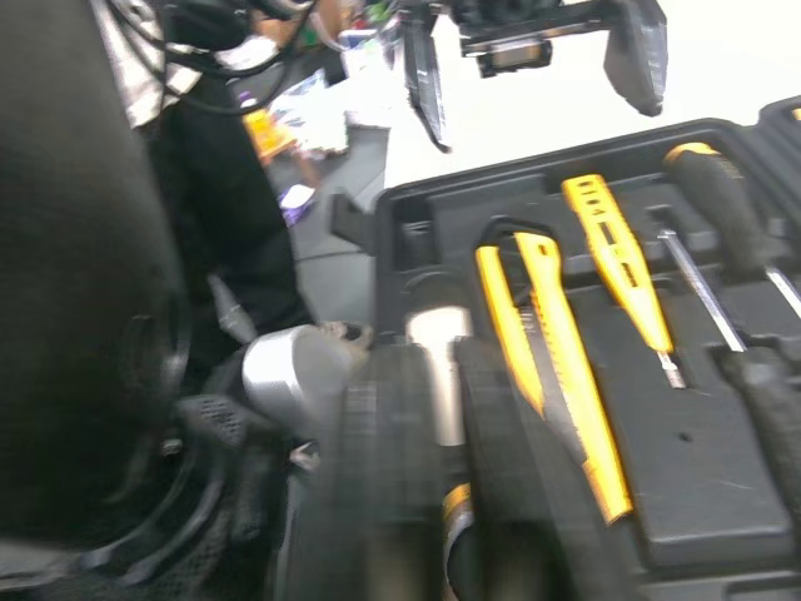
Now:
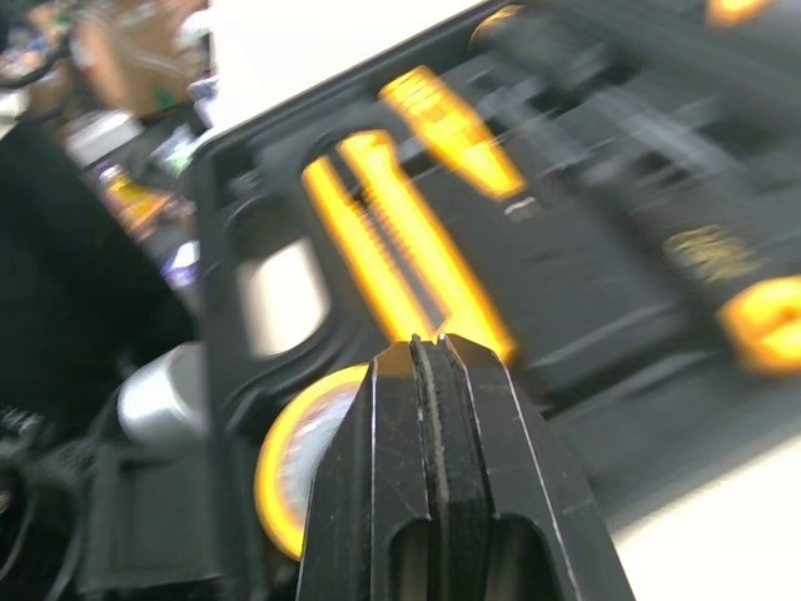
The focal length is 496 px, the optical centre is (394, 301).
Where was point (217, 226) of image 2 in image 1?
[395, 287]
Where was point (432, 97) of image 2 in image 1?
[607, 215]
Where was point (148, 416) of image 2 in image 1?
[267, 382]
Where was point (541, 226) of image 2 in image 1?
[687, 403]
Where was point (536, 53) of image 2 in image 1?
[723, 206]
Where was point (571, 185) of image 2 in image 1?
[727, 373]
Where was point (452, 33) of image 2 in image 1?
[643, 148]
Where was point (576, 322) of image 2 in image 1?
[699, 514]
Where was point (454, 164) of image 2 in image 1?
[618, 301]
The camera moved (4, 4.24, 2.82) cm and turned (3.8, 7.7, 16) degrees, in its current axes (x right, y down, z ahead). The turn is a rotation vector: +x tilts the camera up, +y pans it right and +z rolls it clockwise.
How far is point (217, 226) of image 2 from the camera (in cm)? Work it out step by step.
In image 1: (395, 287)
Lens distortion: small
With the camera's turn undone = (395, 287) rotated by (-3.8, -7.7, -16) degrees = (329, 329)
Shift in x = 329 - 217 = 112 px
Pixels from centre = 329 - 394 = -65 px
Depth = (focal length · move right - pixels from centre · move ahead) / shift = (496 · 4 - (-65) · 2.82) / 112 = (1984 - (-183.3)) / 112 = 2167.3 / 112 = 19.4 cm
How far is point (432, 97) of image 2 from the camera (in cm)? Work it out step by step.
In image 1: (607, 215)
Lens distortion: small
With the camera's turn undone = (607, 215) rotated by (-3.8, -7.7, -16) degrees = (505, 208)
Shift in y = 208 - 97 = 111 px
Pixels from centre = 208 - 301 = -93 px
Depth = (focal length · move down - pixels from centre · move ahead) / shift = (496 · 4.24 - (-93) · 2.82) / 111 = (2103.04 - (-262.26)) / 111 = 2365.3 / 111 = 21.3 cm
